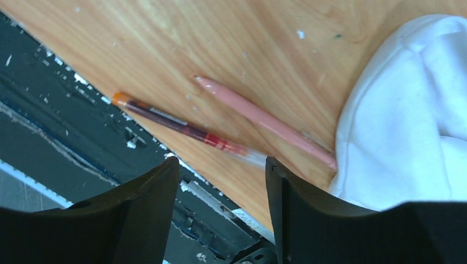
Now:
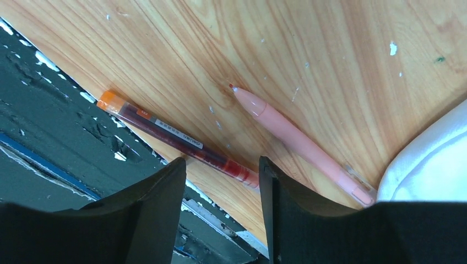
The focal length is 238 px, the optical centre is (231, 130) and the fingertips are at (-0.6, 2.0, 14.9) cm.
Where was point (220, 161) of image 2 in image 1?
[201, 135]
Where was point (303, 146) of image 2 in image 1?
[263, 119]
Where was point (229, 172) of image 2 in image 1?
[210, 140]
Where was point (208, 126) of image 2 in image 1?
[187, 110]
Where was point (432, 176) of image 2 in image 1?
[365, 126]
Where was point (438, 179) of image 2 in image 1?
[370, 127]
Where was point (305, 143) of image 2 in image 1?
[264, 116]
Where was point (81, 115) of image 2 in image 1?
[103, 114]
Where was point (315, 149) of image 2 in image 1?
[273, 121]
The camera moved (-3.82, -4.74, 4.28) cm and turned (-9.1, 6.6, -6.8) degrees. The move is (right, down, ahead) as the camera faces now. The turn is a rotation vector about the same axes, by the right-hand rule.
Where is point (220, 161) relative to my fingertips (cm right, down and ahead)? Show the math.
Match in image 1: (201, 135)
Lens distortion: small
Corrected for the turn = (201, 135) rotated by (9.1, -6.6, 6.8) degrees = (174, 91)
Shift in y = 91 − 161 = -70 px
Pixels from centre = 91 − 130 = -39 px
Depth = (focal length × move down − pixels from centre × move ahead) / shift = (238 × (-4.74) − (-39) × 4.28) / (-70) = (-1128.12 − (-166.92)) / (-70) = -961.2 / (-70) = 13.7 cm
Right of the camera = (x − centre x) × depth / focal length = (220 − 231) × 13.7 / 238 = -0.6 cm
Down from the camera = (y − centre y) × depth / focal length = (161 − 130) × 13.7 / 238 = 1.8 cm
From the fingertips = (right, down, depth) − fingertips = (-0.6, 1.8, 13.7) − (-0.6, 2.0, 14.9) = (0.0, -0.2, -1.2) cm
Between the fingers? yes
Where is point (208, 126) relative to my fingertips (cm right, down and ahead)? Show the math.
Match in image 1: (187, 110)
Lens distortion: small
Corrected for the turn = (187, 110) rotated by (9.1, -6.6, 6.8) degrees = (161, 63)
Shift in y = 63 − 126 = -63 px
Pixels from centre = 63 − 130 = -67 px
Depth = (focal length × move down − pixels from centre × move ahead) / shift = (238 × (-4.74) − (-67) × 4.28) / (-63) = (-1128.12 − (-286.76)) / (-63) = -841.36 / (-63) = 13.4 cm
Right of the camera = (x − centre x) × depth / focal length = (208 − 231) × 13.4 / 238 = -1.3 cm
Down from the camera = (y − centre y) × depth / focal length = (126 − 130) × 13.4 / 238 = -0.2 cm
From the fingertips = (right, down, depth) − fingertips = (-1.3, -0.2, 13.4) − (-0.6, 2.0, 14.9) = (-0.7, -2.2, -1.5) cm
Between the fingers? no
